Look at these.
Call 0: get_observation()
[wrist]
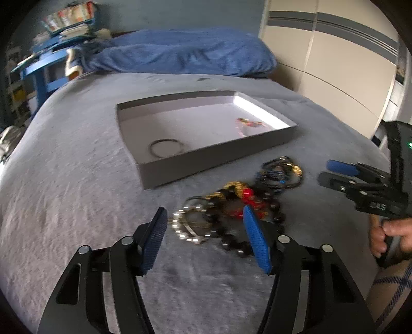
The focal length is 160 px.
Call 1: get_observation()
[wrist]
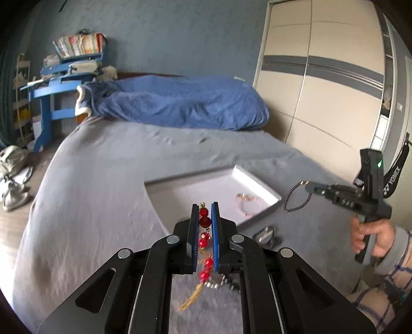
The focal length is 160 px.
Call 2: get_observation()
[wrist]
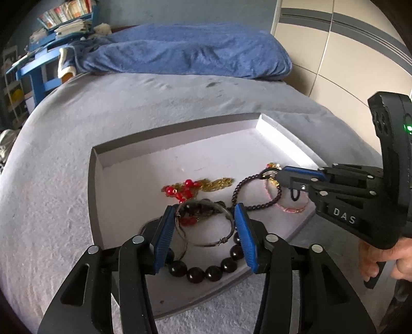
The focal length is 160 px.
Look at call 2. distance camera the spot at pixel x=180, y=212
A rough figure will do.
0.14 meters

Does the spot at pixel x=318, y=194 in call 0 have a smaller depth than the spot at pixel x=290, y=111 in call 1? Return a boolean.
true

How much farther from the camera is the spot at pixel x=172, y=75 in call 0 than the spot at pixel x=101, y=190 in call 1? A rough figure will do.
0.30 meters

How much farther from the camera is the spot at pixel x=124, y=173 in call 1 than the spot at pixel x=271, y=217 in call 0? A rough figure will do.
0.26 meters

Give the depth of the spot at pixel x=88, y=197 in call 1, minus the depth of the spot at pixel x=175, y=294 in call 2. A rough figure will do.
0.19 meters

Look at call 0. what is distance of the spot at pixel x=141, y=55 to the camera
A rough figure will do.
0.70 meters

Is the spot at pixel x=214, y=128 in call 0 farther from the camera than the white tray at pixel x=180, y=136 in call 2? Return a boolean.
true

